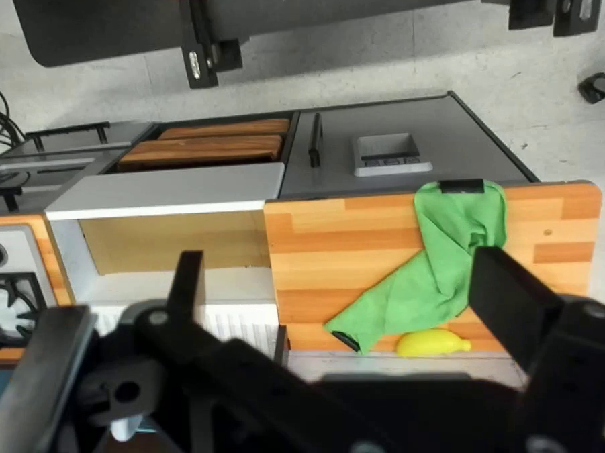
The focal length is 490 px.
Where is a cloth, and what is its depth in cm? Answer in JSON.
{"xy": [411, 298], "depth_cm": 64.9}
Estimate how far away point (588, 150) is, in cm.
117.5
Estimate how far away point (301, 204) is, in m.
0.64
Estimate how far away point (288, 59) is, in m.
1.17
